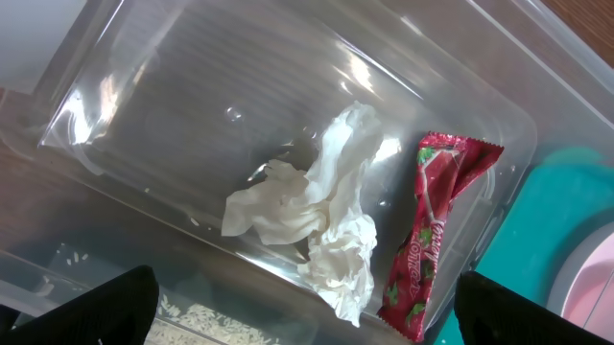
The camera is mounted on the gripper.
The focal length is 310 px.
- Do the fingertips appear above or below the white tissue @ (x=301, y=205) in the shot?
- below
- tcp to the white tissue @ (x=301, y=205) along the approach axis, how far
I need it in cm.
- 7.2 centimeters
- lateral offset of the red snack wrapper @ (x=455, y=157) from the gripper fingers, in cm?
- 10.3 centimeters to the right
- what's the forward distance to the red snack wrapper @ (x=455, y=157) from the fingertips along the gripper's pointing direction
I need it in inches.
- 5.0 inches
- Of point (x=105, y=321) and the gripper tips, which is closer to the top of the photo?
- the gripper tips
